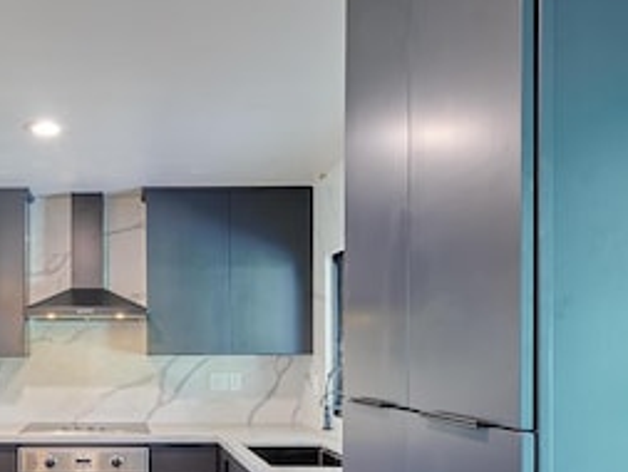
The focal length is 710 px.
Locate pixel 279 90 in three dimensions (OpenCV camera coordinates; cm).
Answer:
(-16, -55, 292)

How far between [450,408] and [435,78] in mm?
588

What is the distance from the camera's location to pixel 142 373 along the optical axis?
4495 millimetres

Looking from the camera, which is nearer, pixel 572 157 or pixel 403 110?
pixel 572 157

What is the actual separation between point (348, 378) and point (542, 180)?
0.83 metres

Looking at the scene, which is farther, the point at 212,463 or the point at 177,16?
the point at 212,463

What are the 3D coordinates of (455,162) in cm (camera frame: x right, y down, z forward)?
(22, -11, 132)

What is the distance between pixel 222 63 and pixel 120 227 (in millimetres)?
2116

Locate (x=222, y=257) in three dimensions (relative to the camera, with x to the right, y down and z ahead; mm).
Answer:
(-584, 133, 4422)

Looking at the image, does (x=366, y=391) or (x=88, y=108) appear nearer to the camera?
(x=366, y=391)

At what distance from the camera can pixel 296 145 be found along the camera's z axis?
3.70m

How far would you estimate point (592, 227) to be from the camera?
114 centimetres

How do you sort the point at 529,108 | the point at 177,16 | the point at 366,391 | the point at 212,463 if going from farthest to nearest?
the point at 212,463 → the point at 177,16 → the point at 366,391 → the point at 529,108

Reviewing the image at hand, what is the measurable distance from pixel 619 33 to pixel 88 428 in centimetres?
373

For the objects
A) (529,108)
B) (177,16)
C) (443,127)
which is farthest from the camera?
(177,16)

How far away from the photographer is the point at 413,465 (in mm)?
1423

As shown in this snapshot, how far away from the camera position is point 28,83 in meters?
2.60

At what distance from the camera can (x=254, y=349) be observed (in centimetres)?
438

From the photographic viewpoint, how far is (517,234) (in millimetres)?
1121

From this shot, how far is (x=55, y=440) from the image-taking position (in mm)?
3683

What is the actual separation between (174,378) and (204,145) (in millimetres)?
1712

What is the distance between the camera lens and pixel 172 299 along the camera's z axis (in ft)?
14.1

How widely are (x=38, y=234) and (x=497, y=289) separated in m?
3.77
